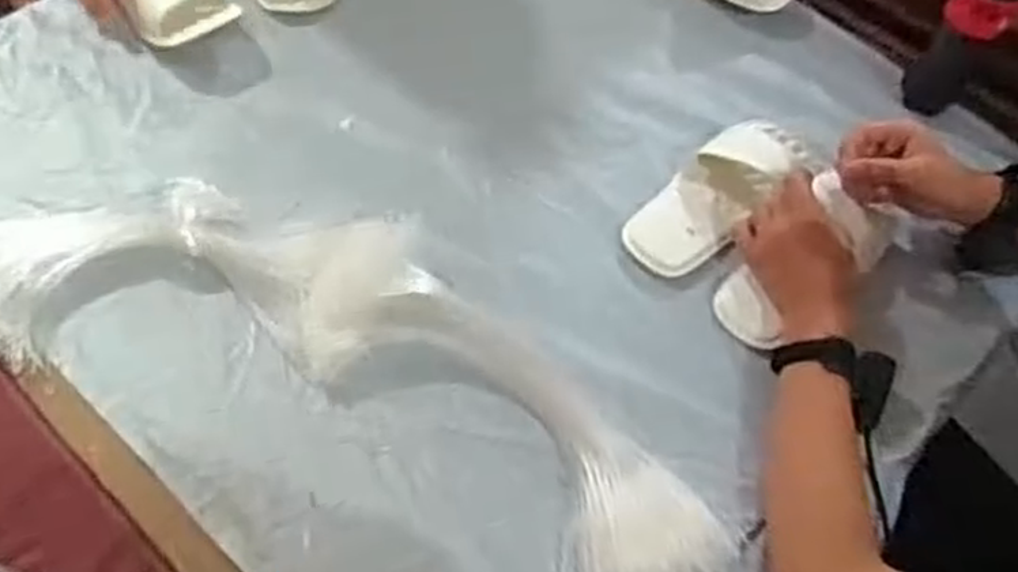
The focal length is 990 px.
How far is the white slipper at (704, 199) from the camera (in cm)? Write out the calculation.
Opposite edges: (642, 266), (783, 128)
Actual size parallel to the image plane ≈ 19.4 cm
Size in pixels = √((783 - 642)² + (266 - 128)²) = 197 px
Depth = focal length · actual size / size in pixels = 990 · 19.4 / 197 = 97.5 cm
